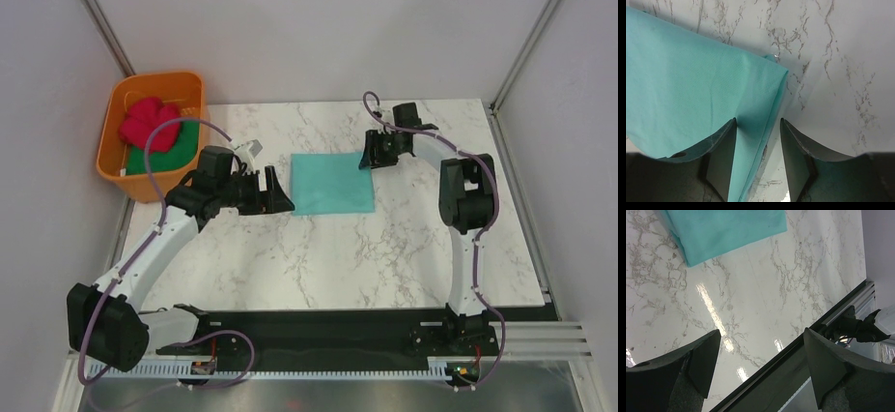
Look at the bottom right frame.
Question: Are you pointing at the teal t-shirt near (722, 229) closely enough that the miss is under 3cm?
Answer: No

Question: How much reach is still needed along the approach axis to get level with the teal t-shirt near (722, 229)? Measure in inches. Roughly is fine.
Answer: 8in

